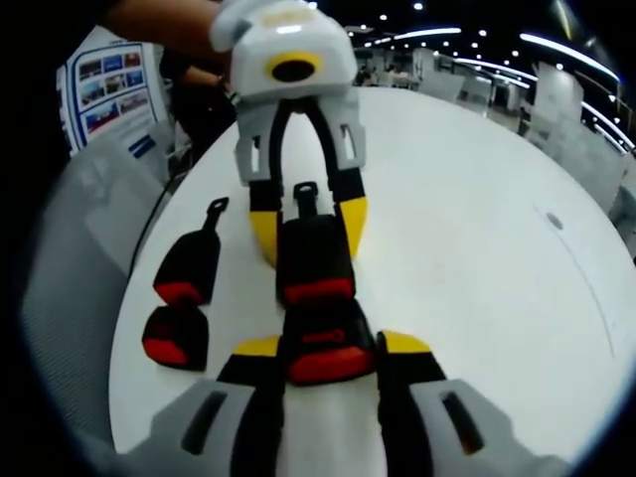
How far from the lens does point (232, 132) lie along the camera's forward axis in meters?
0.53

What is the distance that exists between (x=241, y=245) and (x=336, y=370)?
0.14m

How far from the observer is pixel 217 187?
28.1cm

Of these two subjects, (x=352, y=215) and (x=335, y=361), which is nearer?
(x=335, y=361)

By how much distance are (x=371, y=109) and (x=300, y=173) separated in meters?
0.48

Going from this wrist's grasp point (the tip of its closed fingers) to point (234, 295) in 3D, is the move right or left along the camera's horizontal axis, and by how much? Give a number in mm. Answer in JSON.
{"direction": "left", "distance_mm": 77}

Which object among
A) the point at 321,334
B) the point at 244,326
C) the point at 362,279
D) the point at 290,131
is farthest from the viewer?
the point at 290,131

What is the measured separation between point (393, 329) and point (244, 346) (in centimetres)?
9.3

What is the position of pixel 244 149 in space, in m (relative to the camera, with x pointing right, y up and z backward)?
(-0.057, 0.067, -0.131)

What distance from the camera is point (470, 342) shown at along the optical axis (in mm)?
109

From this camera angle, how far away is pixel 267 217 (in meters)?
0.15

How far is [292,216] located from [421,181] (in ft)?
0.57

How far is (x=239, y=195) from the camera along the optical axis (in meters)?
0.26

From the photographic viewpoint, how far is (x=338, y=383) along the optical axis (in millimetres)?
105

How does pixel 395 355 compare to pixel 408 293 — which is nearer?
pixel 395 355

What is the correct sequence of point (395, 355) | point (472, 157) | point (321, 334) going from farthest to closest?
point (472, 157) > point (321, 334) > point (395, 355)

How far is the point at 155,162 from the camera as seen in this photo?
1137mm

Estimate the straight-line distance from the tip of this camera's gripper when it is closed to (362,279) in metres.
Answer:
0.05

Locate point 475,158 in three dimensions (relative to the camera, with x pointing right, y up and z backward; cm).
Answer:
(29.3, 16.5, -30.5)

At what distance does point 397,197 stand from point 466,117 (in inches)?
29.57

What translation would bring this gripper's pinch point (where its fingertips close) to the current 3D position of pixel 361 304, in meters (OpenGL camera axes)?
(0.021, 0.019, -0.016)

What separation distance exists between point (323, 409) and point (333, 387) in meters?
0.02

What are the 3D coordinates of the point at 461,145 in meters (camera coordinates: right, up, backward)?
(0.296, 0.212, -0.346)

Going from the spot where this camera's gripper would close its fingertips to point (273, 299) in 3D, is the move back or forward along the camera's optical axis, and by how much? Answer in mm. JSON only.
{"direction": "forward", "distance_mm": 24}

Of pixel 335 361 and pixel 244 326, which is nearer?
pixel 335 361

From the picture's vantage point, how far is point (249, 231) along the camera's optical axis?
20.4 cm

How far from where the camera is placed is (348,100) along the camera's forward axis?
122mm
